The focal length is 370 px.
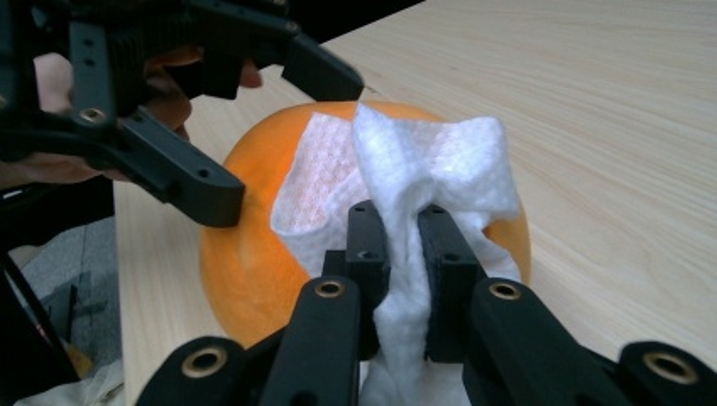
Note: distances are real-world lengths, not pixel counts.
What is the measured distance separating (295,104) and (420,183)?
13.00 inches

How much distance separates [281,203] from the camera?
0.348 ft

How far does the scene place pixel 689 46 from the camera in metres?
0.311

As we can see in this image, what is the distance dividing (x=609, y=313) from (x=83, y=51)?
0.231 metres

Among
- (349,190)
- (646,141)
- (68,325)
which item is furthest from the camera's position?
(68,325)

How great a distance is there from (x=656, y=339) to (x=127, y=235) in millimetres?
331

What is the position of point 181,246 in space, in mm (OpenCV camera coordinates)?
(-125, 30, 260)

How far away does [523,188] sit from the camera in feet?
0.756

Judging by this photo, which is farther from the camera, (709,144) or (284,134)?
(709,144)

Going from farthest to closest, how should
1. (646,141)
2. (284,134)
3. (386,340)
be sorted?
(646,141), (284,134), (386,340)

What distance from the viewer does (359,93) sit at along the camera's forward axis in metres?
0.178

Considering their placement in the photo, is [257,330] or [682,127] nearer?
[257,330]

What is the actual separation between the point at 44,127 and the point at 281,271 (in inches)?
3.33

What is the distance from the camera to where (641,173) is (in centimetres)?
21.9

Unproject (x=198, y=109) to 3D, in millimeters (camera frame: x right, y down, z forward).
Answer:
(-192, -115, 442)

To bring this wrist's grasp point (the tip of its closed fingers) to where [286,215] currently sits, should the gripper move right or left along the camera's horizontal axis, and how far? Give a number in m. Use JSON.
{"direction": "left", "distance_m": 0.029}

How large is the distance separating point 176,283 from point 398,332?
20.3 centimetres

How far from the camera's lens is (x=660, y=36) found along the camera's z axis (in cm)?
33.4

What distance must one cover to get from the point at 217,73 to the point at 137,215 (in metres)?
0.182

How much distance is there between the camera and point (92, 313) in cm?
118.3

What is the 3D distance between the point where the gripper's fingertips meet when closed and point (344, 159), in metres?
0.025

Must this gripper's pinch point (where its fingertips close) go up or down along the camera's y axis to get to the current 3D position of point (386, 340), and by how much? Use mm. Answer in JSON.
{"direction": "down", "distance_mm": 20}

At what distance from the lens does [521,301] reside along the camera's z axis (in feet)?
0.211

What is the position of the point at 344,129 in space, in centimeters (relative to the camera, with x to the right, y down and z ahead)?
(-0.4, -2.4, 11.8)

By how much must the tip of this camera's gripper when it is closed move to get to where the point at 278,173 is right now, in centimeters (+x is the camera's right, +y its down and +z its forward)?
(-3.4, -1.8, 0.6)

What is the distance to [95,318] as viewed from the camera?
3.817ft
